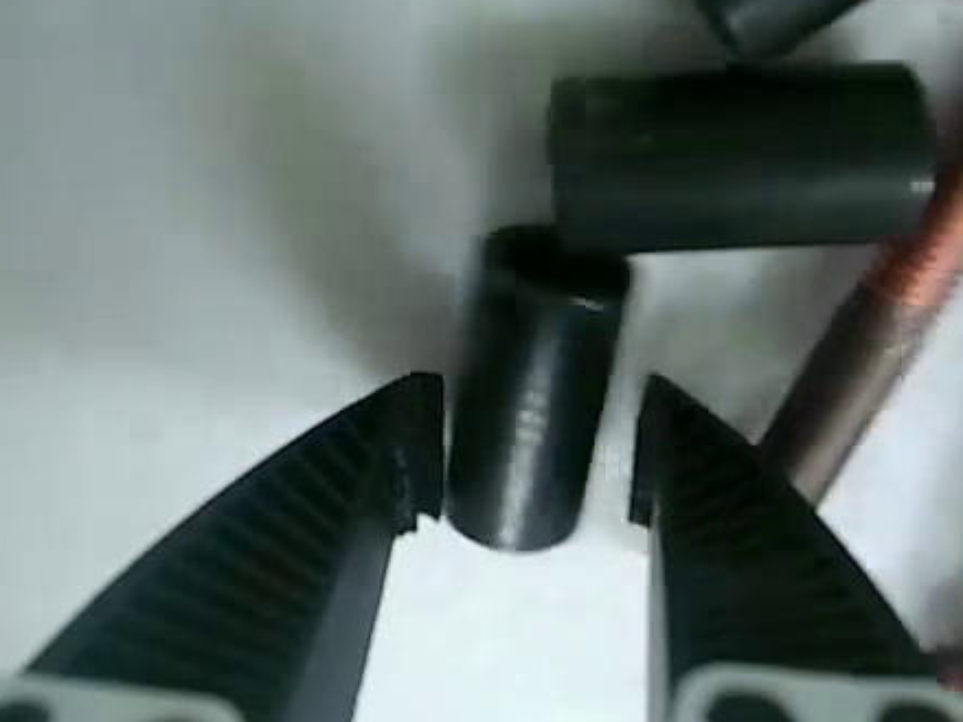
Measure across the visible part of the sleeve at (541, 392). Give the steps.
True span ~ 1.9 cm
Edges: (456, 375), (605, 405)
Span in the image = sqrt((605 - 456)**2 + (405 - 375)**2) = 152 px
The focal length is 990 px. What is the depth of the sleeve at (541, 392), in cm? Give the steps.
Distance from the camera = focal length * true span / span in the image = 990 * 1.9 / 152 = 12.4 cm
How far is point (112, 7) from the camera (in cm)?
10.9
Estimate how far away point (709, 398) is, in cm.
13.0
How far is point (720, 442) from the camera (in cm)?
11.6
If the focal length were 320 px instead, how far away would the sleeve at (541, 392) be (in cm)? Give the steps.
Distance from the camera = focal length * true span / span in the image = 320 * 1.9 / 152 = 4.0 cm
